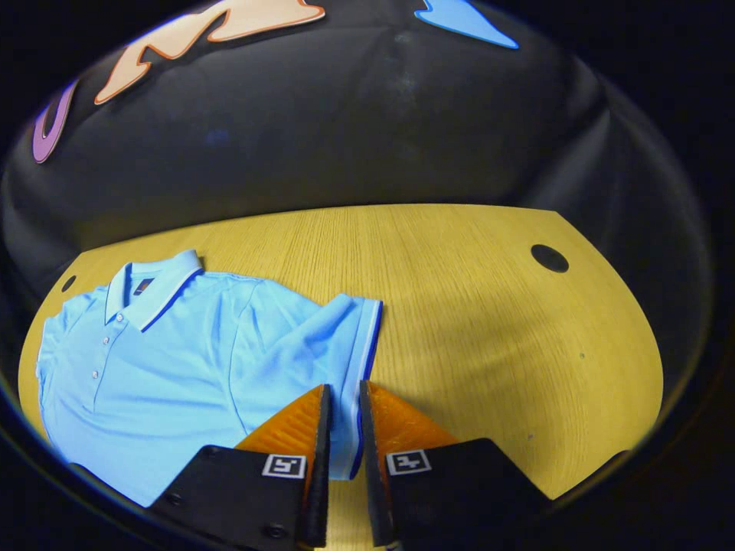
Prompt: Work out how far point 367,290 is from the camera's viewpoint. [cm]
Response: 22 cm.

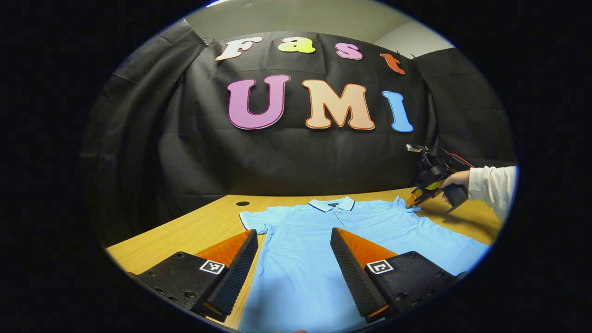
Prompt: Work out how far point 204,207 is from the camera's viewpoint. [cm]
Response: 46 cm.

